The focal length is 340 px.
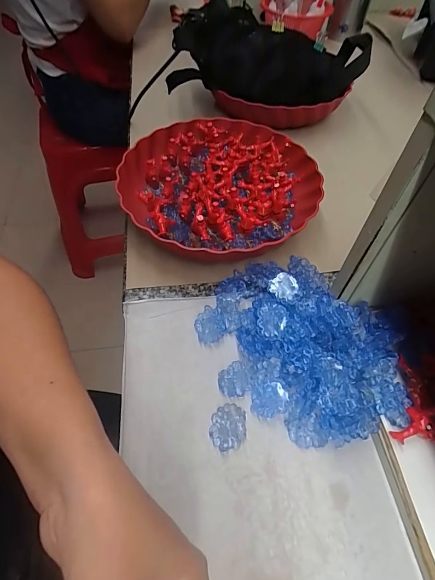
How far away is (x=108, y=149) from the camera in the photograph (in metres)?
0.940

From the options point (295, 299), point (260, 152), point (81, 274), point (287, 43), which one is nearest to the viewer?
point (295, 299)

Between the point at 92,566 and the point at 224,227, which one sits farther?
the point at 224,227

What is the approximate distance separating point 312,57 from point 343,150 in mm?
161

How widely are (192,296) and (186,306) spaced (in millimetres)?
14

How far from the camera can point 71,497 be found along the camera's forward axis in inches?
6.46

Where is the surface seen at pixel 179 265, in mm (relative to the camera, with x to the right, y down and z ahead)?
(-45, -29, 398)

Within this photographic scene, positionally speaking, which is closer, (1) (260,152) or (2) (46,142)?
(1) (260,152)

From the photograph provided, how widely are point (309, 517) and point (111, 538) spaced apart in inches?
6.98

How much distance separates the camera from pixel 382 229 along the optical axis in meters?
0.254

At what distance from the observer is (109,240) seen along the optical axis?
121.5 centimetres

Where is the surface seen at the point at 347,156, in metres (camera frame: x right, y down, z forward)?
(0.239, -0.246, 0.624)

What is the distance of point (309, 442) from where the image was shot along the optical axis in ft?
0.973

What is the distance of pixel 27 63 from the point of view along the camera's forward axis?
0.783 m

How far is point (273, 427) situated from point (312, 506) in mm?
64

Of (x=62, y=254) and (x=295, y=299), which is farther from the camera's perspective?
(x=62, y=254)

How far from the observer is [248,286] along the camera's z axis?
1.221 ft

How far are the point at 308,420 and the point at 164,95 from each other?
52.6 centimetres

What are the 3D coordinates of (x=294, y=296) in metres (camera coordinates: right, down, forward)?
(0.077, 0.006, 0.345)

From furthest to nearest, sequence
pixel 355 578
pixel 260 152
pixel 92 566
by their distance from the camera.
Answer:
pixel 260 152
pixel 355 578
pixel 92 566

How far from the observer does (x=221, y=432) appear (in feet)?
0.980

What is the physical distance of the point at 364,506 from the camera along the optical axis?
0.274 m

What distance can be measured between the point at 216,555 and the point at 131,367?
6.39 inches
